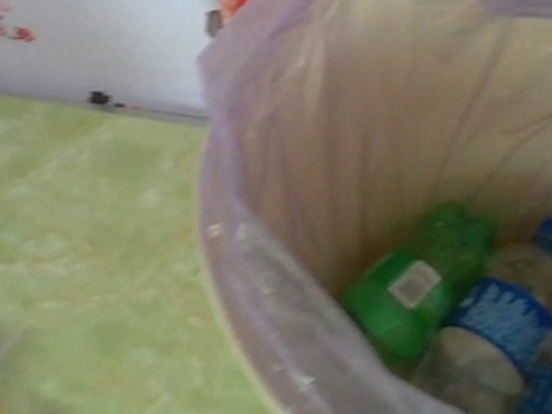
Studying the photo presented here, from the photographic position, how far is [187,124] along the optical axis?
654 millimetres

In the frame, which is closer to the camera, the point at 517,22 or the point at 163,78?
the point at 517,22

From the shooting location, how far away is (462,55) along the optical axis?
35.0 centimetres

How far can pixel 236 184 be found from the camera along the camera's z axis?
223mm

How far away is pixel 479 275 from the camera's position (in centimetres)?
42.2

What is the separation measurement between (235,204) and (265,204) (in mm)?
95

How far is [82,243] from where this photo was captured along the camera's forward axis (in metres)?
0.60

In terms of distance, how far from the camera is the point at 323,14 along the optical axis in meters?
0.29

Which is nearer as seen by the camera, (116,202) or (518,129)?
(518,129)

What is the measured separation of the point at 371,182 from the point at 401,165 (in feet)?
0.07

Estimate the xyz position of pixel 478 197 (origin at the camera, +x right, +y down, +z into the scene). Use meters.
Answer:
(0.139, -0.007, 0.456)

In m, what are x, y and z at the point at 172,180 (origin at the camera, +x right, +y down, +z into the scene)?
(-0.097, -0.025, 0.621)

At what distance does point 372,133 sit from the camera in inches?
15.20

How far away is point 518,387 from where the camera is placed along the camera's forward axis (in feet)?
1.24

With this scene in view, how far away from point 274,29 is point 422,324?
21.4cm

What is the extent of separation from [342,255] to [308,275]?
9.40 inches

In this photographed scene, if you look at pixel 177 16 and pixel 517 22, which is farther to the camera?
pixel 177 16
